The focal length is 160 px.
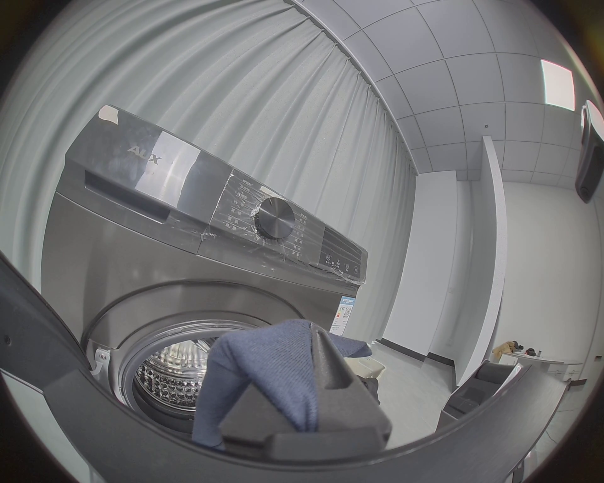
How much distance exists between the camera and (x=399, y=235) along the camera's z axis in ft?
6.33

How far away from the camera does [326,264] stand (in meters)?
0.30

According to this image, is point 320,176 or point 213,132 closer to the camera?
point 213,132

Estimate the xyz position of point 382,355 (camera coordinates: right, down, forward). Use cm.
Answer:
(100.9, 142.7, 163.2)

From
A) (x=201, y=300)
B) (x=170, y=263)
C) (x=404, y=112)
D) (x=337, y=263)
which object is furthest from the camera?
(x=404, y=112)

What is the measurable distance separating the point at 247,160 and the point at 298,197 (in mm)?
341

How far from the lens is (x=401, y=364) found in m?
1.41

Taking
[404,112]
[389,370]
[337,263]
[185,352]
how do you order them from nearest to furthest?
[337,263]
[185,352]
[389,370]
[404,112]

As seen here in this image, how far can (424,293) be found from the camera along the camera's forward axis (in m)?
1.86

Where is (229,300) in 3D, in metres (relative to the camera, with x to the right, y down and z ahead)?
(-0.103, 0.087, 0.215)

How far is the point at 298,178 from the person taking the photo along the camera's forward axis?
90.0 centimetres

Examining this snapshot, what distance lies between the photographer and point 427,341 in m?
1.61

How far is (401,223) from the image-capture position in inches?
76.50

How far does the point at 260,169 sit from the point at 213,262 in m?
0.68

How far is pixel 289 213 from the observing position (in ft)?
0.79

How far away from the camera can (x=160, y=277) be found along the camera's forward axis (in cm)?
15.3

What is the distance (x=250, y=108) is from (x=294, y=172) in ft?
1.38

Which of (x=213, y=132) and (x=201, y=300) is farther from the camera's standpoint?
(x=213, y=132)

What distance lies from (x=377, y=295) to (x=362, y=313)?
11.31 inches

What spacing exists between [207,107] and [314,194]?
739 millimetres

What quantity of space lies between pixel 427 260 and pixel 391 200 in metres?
1.10

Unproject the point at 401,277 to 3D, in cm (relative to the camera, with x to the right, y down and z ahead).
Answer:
(149.5, 55.3, 215.4)
